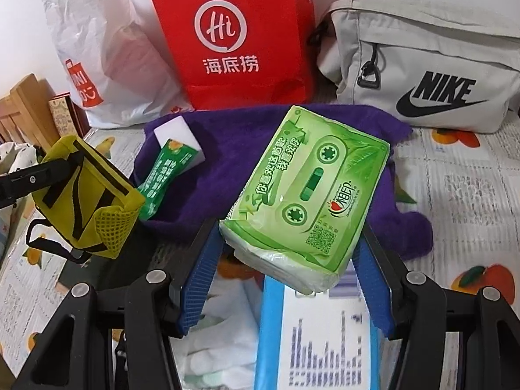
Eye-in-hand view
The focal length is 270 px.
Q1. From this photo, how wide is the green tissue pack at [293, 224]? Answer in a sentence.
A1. It's about 5.2 cm across.

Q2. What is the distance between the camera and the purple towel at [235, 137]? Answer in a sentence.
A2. It's about 40.6 cm away.

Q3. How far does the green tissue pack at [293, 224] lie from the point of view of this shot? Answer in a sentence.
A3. Its depth is about 10.6 cm.

